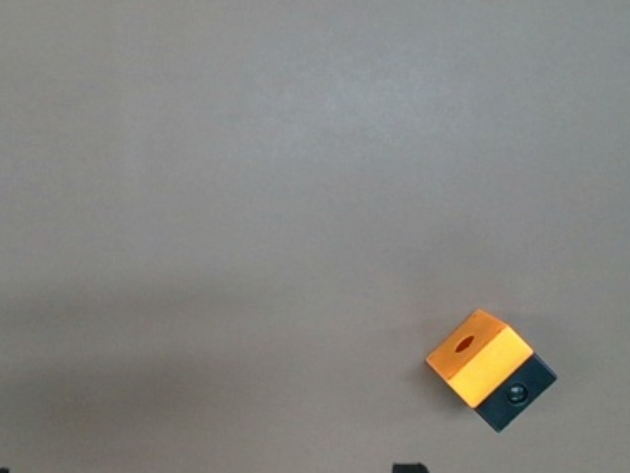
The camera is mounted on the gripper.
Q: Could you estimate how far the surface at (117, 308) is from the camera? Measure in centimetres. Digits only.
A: 60.3
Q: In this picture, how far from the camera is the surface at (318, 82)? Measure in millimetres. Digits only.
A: 599
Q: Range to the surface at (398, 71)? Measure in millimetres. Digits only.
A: 604
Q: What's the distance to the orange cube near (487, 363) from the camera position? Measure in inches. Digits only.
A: 22.4
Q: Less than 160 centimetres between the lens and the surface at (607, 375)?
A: yes
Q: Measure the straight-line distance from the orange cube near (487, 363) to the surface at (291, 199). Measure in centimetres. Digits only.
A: 22.4
